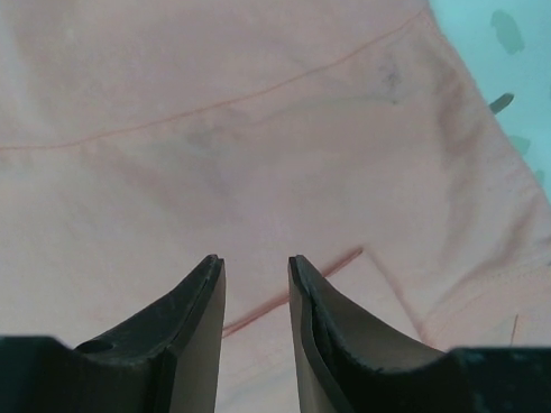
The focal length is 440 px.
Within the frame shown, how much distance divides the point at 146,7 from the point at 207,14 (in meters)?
0.024

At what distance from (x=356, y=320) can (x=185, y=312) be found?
3.5 cm

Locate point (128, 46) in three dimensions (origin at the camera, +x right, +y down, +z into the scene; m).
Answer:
(-0.059, -0.064, 0.175)

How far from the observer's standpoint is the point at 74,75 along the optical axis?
0.586ft

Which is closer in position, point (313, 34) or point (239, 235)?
point (313, 34)

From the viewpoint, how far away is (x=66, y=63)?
177 millimetres

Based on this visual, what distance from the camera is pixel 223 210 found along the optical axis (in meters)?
0.202

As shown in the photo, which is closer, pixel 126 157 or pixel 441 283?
pixel 126 157

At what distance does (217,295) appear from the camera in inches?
4.95

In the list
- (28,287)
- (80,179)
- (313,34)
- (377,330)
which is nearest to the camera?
(377,330)

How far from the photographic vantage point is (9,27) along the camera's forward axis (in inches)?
6.73

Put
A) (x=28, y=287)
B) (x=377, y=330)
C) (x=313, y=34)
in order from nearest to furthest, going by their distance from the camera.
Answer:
(x=377, y=330) < (x=313, y=34) < (x=28, y=287)

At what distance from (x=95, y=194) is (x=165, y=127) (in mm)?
46

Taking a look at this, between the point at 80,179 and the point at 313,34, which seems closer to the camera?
the point at 313,34

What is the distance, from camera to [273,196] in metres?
0.201

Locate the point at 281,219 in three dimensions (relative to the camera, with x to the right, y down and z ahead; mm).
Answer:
(2, 6, 205)

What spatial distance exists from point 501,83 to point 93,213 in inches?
7.32

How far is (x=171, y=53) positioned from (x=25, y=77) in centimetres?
6.2

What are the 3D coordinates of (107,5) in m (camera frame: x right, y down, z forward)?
(-0.066, -0.078, 0.169)

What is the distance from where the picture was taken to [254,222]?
205mm

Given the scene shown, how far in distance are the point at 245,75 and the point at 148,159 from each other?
5.6 cm

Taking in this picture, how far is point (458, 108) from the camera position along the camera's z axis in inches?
7.36

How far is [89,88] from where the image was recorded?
0.593 feet
